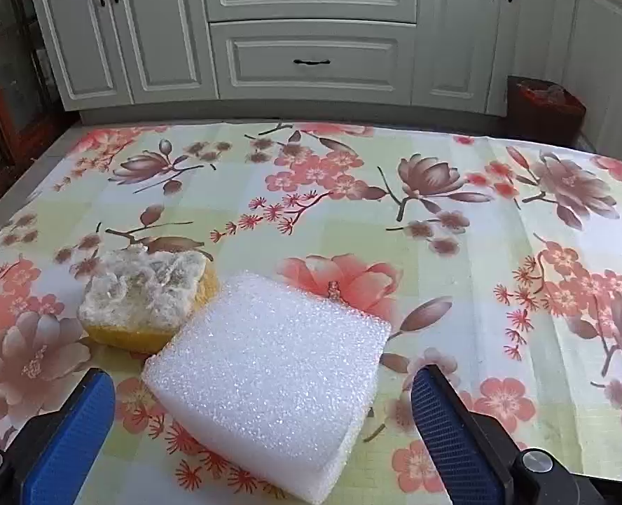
Checking the spot at (291, 490) against the spot at (119, 89), the farther from the camera turns out to be the spot at (119, 89).
Checking the spot at (211, 81) against the spot at (478, 247), the farther from the camera turns out to be the spot at (211, 81).
Checking the spot at (574, 348) against the spot at (409, 108), the farther from the camera turns out to be the spot at (409, 108).
As the crow flies, the spot at (211, 81) to the spot at (12, 251) is 1439 mm.
